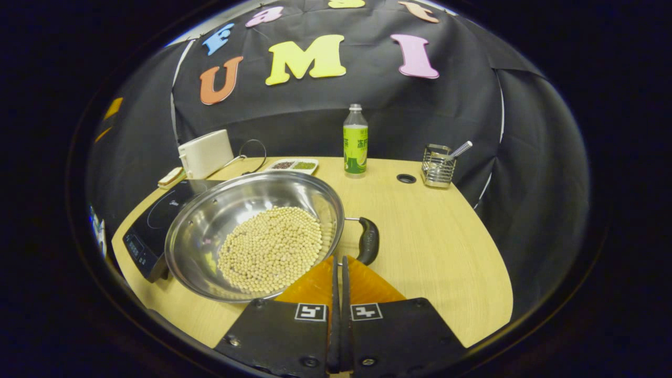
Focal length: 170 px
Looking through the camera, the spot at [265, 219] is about 279 millimeters away.
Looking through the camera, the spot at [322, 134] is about 671 millimeters away.
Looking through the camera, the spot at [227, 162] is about 575 millimeters away.
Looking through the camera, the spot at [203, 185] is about 358 millimeters away.
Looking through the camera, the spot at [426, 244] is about 236 millimeters away.
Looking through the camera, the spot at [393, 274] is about 196 millimeters away.
